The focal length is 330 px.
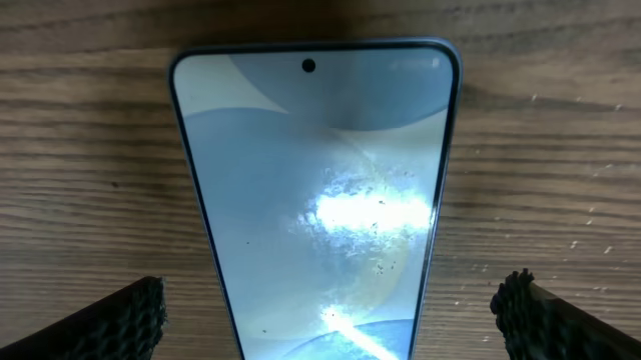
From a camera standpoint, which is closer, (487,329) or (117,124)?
(117,124)

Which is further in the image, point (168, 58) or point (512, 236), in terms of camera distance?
point (512, 236)

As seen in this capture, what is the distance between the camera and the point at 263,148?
0.309 ft

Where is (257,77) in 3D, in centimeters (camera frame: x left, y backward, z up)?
(1.6, -8.4, 2.7)

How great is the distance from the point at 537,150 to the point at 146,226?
13.5 centimetres

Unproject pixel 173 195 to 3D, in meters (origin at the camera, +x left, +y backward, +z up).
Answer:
(0.051, -0.112, -0.005)

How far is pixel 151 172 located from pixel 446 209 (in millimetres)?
100

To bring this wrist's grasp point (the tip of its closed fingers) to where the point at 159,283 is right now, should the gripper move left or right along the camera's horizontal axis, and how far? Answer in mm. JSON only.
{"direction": "left", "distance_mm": 44}

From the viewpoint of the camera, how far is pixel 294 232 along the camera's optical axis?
4.30 inches

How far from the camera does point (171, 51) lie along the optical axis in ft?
0.29

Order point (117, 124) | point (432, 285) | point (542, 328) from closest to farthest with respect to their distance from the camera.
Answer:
point (542, 328), point (117, 124), point (432, 285)

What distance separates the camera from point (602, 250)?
4.59 inches

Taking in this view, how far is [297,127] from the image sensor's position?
9.1 cm

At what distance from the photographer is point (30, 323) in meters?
0.15

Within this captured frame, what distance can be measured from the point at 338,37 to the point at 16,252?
150 mm

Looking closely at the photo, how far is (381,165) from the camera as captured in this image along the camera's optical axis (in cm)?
9.7

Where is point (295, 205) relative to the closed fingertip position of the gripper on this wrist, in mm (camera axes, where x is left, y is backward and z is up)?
(7, -9, 26)

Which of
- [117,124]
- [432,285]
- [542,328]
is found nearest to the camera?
[542,328]

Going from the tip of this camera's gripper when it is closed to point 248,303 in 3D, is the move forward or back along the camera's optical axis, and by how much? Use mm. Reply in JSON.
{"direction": "forward", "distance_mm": 32}

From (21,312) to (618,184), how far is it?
0.24 meters

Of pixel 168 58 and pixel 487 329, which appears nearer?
pixel 168 58

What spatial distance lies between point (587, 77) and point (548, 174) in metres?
0.03

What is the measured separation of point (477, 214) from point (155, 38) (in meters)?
0.11

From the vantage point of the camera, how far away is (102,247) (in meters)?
0.13

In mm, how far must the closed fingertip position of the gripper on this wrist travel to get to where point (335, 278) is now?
25

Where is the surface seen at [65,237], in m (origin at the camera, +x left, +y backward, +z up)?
(0.099, -0.124, -0.022)

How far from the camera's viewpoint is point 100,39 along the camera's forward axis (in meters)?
0.09
